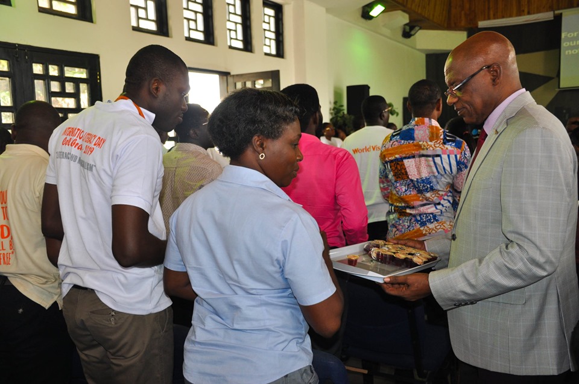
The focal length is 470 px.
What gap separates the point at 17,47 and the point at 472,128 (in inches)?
173

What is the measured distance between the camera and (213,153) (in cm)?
500

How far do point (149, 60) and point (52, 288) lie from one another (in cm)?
114

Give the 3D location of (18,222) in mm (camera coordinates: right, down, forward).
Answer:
(-1164, 132, 2012)

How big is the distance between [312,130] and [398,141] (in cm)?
47

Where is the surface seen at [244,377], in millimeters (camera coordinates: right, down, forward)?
(-109, 451, 1135)

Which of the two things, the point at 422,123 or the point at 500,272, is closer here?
the point at 500,272

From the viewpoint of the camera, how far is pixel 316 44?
28.4 feet

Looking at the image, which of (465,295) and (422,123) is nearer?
(465,295)

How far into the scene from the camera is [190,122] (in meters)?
2.37

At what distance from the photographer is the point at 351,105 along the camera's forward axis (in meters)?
9.35

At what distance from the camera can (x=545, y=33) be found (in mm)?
10148

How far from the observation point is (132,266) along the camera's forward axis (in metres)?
1.44

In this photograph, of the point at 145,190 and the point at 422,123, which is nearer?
the point at 145,190

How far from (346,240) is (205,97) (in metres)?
4.90

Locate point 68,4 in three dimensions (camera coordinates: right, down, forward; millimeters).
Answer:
(-2387, -2025, 5047)

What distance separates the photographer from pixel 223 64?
23.2 ft

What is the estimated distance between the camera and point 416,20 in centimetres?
1080

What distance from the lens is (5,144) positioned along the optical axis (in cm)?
287

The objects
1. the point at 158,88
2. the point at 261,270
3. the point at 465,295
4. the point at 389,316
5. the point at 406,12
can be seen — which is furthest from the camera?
the point at 406,12

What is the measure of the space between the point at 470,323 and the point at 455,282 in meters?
0.18

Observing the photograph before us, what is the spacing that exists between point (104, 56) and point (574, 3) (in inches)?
349

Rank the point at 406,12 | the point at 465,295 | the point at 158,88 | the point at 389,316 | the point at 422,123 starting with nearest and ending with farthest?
the point at 465,295, the point at 158,88, the point at 389,316, the point at 422,123, the point at 406,12
